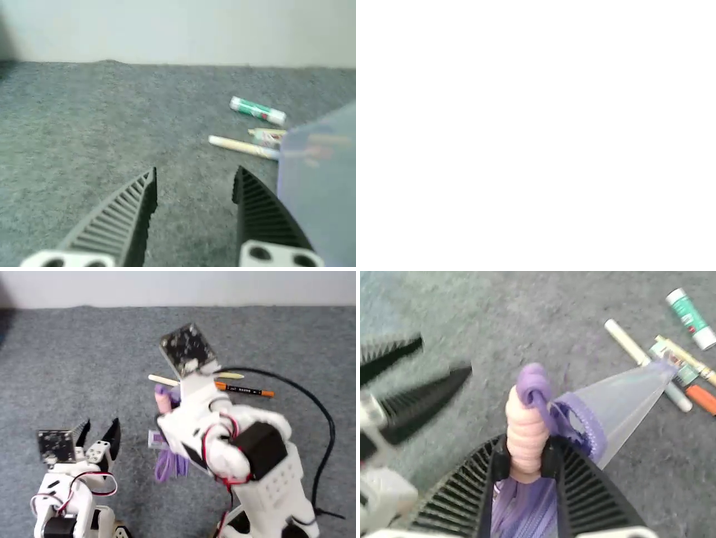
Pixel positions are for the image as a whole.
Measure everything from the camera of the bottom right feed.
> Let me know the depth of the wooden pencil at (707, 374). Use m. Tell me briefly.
In camera coordinates, the wooden pencil at (707, 374) has a depth of 0.317 m.
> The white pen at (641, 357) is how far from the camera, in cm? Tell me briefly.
The depth of the white pen at (641, 357) is 32.8 cm.
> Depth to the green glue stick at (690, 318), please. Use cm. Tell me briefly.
The green glue stick at (690, 318) is at a depth of 32.8 cm.
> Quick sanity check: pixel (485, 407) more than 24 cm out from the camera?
yes
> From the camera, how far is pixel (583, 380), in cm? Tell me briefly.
Along the camera's viewing axis, pixel (583, 380) is 33.0 cm out.
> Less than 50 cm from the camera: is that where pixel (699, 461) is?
yes
